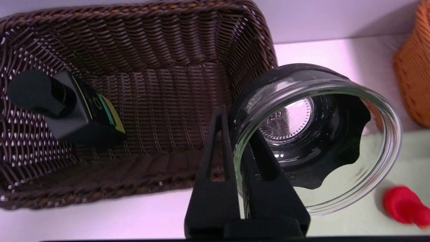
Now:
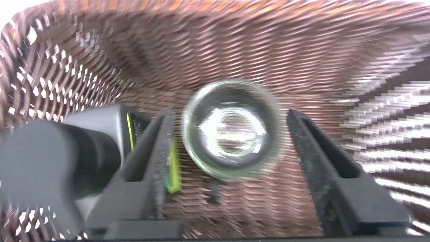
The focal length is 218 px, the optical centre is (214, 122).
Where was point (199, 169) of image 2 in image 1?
hidden
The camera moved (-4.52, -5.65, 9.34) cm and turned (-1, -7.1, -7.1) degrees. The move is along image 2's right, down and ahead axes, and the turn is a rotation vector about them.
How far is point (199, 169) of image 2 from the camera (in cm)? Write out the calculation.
In image 1: hidden, so can't triangulate
Depth by eye ≈ 22.8 cm
